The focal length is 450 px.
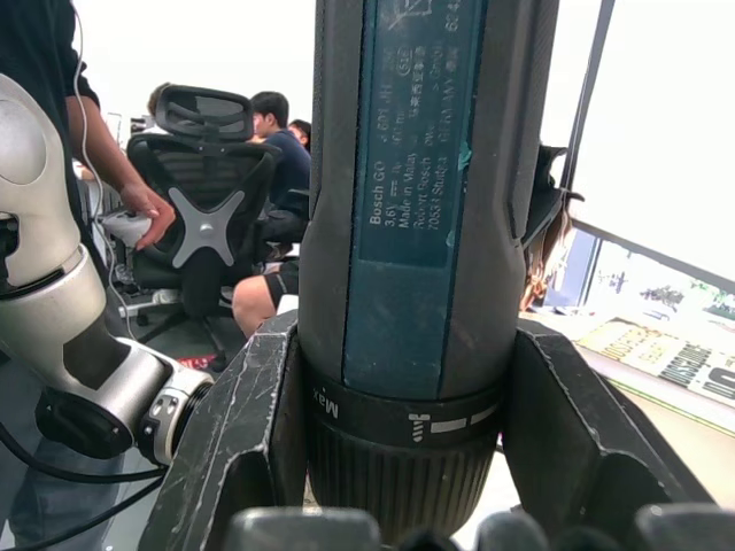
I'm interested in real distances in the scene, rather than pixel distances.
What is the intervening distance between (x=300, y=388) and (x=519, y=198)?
4.7cm

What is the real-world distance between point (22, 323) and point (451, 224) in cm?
27.7

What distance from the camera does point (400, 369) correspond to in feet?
0.226

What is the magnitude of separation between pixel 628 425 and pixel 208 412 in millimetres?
58

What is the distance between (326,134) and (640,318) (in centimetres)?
83.4

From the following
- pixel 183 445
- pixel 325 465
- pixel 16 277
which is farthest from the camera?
pixel 16 277

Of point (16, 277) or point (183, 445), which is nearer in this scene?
point (183, 445)

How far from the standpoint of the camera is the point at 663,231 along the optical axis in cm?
110.7

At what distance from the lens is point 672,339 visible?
64.0 centimetres

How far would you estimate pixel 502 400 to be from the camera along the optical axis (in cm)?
8.1

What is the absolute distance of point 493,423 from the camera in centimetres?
8.0

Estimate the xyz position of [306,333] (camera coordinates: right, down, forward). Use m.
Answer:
(-0.010, 0.010, 0.075)

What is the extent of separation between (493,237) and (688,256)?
4.042 feet

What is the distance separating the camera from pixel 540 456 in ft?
0.231

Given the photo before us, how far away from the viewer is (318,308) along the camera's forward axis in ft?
0.235

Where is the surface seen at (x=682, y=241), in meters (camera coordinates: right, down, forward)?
(0.742, -0.075, 1.066)

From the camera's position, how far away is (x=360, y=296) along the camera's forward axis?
0.067m

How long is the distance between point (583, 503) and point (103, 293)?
0.315 m

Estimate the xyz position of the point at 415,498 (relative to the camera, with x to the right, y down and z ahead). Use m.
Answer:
(0.008, 0.039, 0.079)

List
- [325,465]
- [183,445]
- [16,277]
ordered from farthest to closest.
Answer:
[16,277] → [325,465] → [183,445]

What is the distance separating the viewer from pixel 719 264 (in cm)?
99.0

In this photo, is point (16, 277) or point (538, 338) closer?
point (538, 338)

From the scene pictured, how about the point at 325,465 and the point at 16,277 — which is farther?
the point at 16,277
